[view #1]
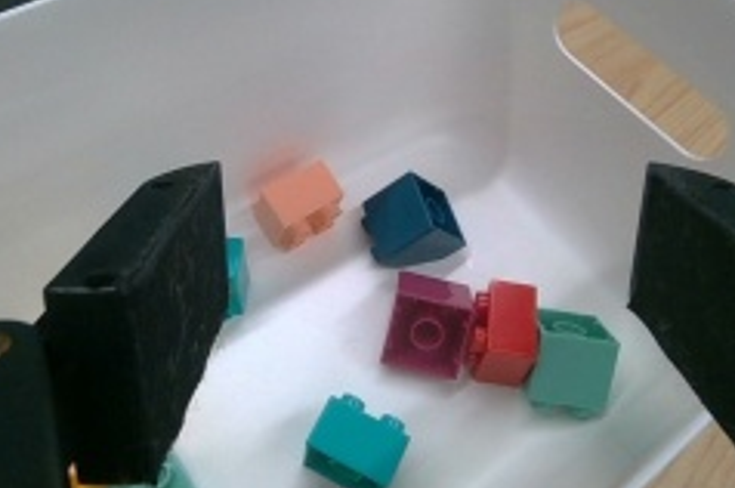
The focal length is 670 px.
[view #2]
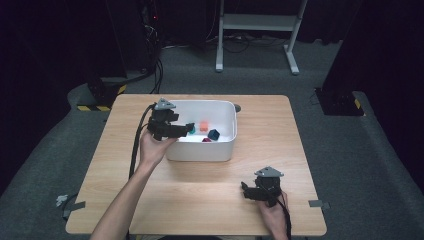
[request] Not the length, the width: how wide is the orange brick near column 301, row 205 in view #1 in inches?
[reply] around 1.6 in
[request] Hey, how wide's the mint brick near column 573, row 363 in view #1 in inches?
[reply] around 1.1 in
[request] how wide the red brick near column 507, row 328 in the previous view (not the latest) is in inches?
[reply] around 0.9 in
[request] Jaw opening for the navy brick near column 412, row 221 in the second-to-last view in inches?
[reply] around 1.5 in
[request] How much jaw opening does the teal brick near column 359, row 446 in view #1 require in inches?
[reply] around 1.2 in
